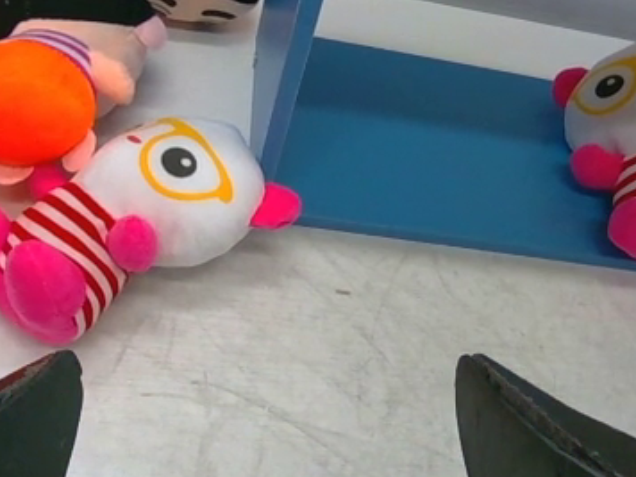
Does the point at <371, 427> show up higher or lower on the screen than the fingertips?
lower

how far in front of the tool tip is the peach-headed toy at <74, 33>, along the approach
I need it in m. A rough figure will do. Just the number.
0.32

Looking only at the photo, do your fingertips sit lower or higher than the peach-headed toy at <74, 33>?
lower

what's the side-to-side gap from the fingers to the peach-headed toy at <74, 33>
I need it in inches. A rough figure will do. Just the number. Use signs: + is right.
-6

